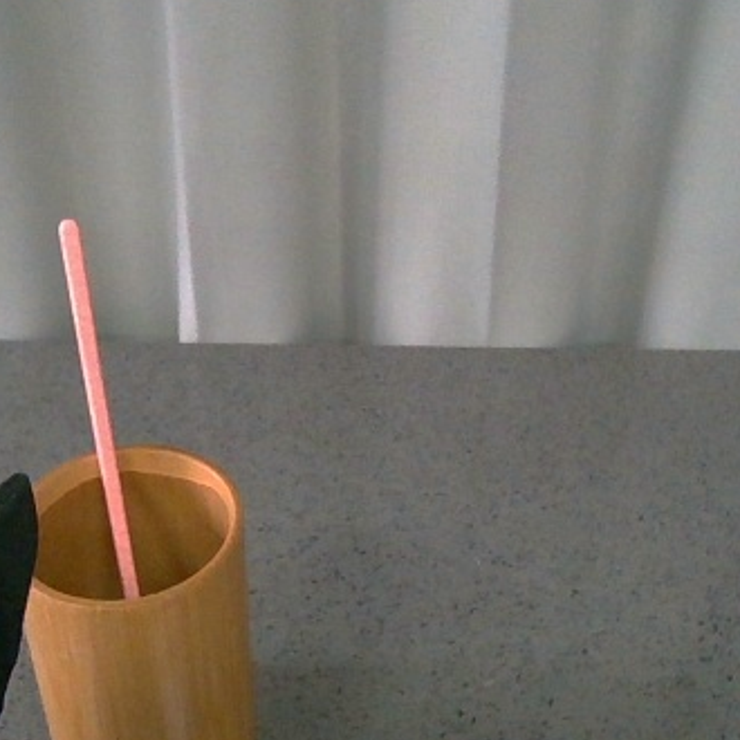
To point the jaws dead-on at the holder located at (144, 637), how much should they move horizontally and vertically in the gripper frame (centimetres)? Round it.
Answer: 6 left, then 17 down
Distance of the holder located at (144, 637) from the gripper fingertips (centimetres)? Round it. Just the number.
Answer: 21
